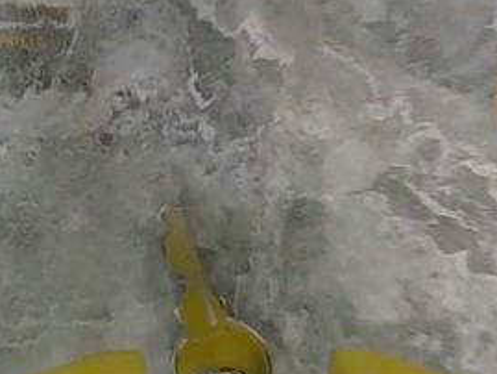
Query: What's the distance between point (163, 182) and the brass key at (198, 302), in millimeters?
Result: Estimated: 18 mm.
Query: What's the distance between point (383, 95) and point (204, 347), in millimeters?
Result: Estimated: 44 mm.
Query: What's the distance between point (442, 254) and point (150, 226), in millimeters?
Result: Estimated: 43 mm.
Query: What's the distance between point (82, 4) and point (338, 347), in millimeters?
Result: Estimated: 61 mm.
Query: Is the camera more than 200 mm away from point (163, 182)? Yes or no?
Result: no
